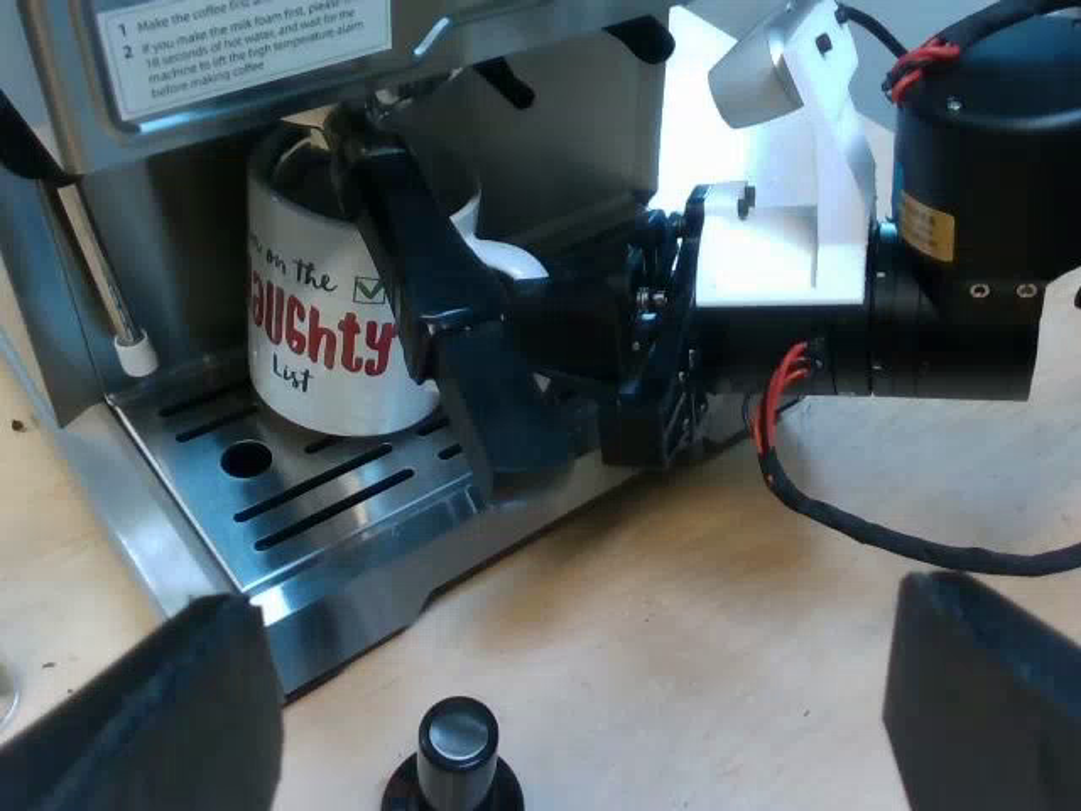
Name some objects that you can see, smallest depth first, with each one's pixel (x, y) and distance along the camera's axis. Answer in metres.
1. silver coffee machine: [129, 129]; 0.225 m
2. black coffee tamper: [456, 764]; 0.304 m
3. white mug: [325, 352]; 0.360 m

